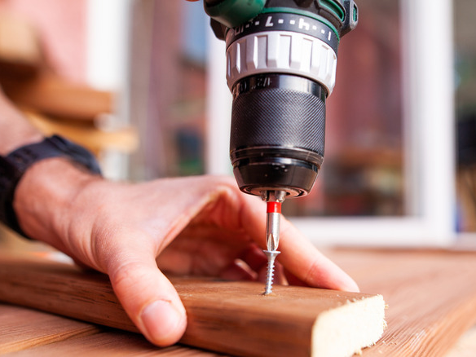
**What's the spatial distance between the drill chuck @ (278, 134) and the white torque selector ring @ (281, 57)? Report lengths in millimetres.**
34 mm

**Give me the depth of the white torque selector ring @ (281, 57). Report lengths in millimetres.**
246 mm

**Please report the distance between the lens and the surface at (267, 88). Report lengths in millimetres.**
249 mm

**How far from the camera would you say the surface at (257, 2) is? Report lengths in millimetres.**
246 mm

